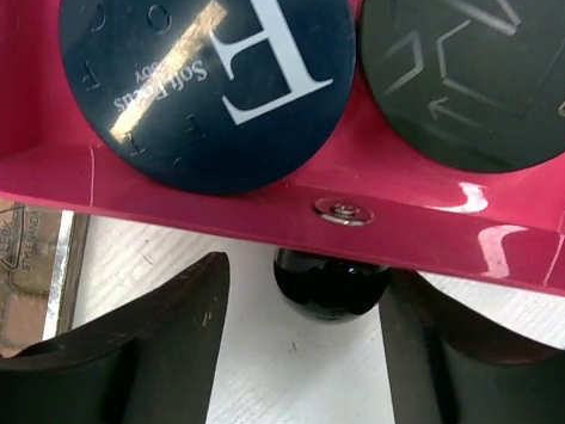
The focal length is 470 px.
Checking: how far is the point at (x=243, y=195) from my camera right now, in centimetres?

12.0 cm

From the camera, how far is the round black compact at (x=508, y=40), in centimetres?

9.6 cm

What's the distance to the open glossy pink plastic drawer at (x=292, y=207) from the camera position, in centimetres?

12.0 cm

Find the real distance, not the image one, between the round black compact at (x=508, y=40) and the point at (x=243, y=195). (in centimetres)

7.1 cm

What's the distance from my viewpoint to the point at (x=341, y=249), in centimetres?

10.1 cm

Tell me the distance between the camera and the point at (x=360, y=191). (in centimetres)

14.3 cm

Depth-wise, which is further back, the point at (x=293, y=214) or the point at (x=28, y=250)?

the point at (x=28, y=250)

